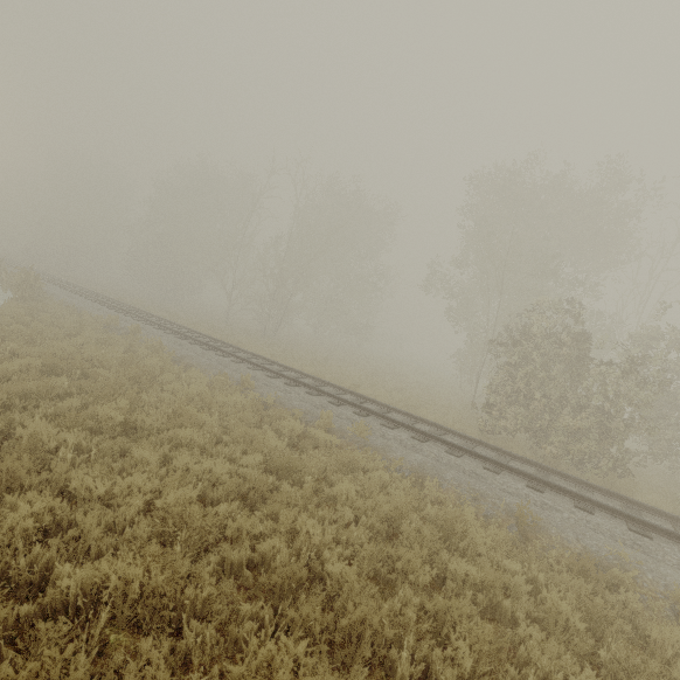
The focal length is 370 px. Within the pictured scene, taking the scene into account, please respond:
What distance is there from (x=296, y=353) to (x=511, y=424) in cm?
1421

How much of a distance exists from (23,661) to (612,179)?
2845cm

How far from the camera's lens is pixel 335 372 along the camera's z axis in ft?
70.5

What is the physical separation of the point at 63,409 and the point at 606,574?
33.4ft

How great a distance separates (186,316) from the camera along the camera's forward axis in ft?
97.1

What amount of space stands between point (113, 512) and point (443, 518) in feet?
17.4

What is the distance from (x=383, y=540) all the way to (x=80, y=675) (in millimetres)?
4504

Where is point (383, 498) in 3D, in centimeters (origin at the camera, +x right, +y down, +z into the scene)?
(74, 271, 636)

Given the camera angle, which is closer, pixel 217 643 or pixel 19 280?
pixel 217 643

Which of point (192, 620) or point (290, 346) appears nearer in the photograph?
point (192, 620)

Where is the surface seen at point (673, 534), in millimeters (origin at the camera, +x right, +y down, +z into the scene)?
(6865, 4013, 7770)

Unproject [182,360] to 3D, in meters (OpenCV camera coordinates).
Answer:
(-5.94, 0.78, 14.02)

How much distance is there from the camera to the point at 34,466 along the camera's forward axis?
528cm

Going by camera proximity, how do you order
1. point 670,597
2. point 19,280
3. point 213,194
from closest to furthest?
point 670,597, point 19,280, point 213,194

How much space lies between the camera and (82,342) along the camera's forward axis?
12347mm

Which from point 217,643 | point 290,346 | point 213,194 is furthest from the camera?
point 213,194

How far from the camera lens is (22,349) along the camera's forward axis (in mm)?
10132

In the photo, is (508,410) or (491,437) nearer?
(508,410)

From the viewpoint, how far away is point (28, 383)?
766cm

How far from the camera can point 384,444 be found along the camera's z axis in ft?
32.2
